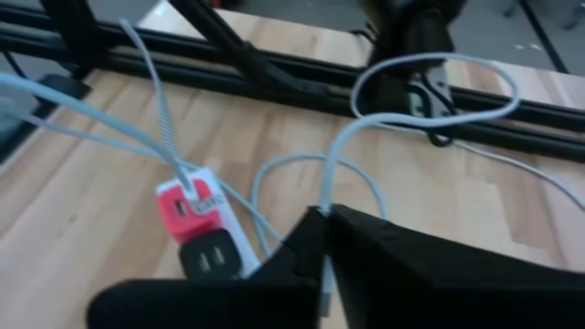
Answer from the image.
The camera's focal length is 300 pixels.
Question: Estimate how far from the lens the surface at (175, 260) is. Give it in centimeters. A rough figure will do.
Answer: 24

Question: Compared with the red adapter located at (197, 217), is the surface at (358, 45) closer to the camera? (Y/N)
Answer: N

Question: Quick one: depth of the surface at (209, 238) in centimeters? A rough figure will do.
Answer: 18

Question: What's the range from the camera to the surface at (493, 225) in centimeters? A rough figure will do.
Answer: 29

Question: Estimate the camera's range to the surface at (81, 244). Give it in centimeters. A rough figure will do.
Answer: 25

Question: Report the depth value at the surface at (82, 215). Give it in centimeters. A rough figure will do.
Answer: 26

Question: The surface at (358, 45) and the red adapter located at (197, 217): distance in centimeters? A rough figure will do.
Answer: 37

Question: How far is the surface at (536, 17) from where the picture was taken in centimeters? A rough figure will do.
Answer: 212

